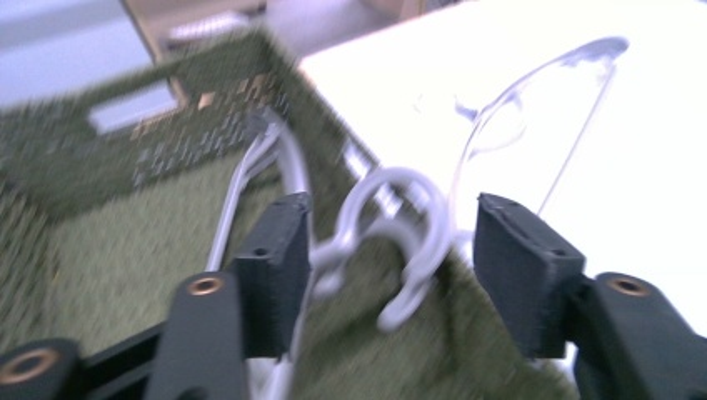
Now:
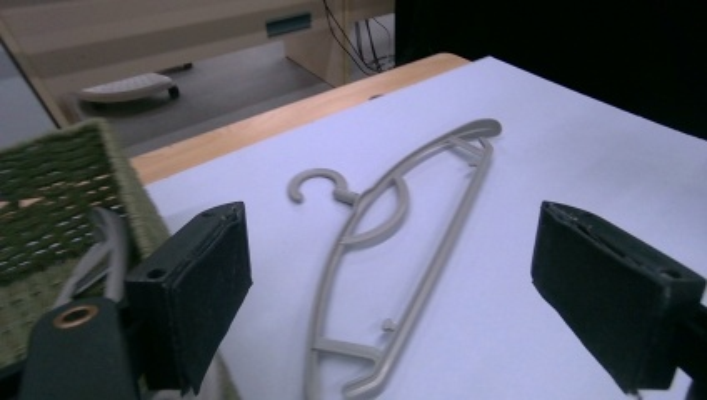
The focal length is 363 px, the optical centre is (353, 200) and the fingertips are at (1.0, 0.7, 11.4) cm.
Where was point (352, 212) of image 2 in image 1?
[475, 123]
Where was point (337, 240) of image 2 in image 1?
[466, 146]
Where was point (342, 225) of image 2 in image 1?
[468, 135]
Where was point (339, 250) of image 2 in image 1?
[467, 154]
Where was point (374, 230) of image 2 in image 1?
[496, 139]
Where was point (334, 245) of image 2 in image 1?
[464, 149]
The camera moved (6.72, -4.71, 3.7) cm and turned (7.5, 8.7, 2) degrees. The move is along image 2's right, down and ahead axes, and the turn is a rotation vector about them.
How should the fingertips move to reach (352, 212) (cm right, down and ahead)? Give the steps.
Match in image 1: (475, 123)
Lens distortion: small
Corrected for the turn = (475, 123) rotated by (-7.5, -8.7, -2) degrees = (413, 171)
Disparity in x = 413 − 352 = 61 px
Pixels from centre = 413 − 353 = 60 px
Depth = (focal length × move right − pixels from centre × move ahead) / disparity = (363 × 6.72 − 60 × 3.7) / 61 = (2439.36 − 222) / 61 = 2217.36 / 61 = 36.4 cm
Right of the camera = (x − centre x) × depth / focal length = (352 − 353) × 36.4 / 363 = -0.1 cm
Down from the camera = (y − centre y) × depth / focal length = (212 − 200) × 36.4 / 363 = 1.2 cm
From the fingertips = (right, down, depth) − fingertips = (-0.1, 1.2, 36.4) − (1.0, 0.7, 11.4) = (-1.1, 0.5, 25.0) cm
Between the fingers? no
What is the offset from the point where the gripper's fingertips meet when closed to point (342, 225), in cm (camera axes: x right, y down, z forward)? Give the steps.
Match in image 1: (468, 135)
Lens distortion: small
Corrected for the turn = (468, 135) rotated by (-7.5, -8.7, -2) degrees = (407, 182)
Disparity in x = 407 − 342 = 65 px
Pixels from centre = 407 − 353 = 54 px
Depth = (focal length × move right − pixels from centre × move ahead) / disparity = (363 × 6.72 − 54 × 3.7) / 65 = (2439.36 − 199.8) / 65 = 2239.56 / 65 = 34.5 cm
Right of the camera = (x − centre x) × depth / focal length = (342 − 353) × 34.5 / 363 = -1.0 cm
Down from the camera = (y − centre y) × depth / focal length = (225 − 200) × 34.5 / 363 = 2.4 cm
From the fingertips = (right, down, depth) − fingertips = (-1.0, 2.4, 34.5) − (1.0, 0.7, 11.4) = (-2.0, 1.7, 23.1) cm
Between the fingers? no
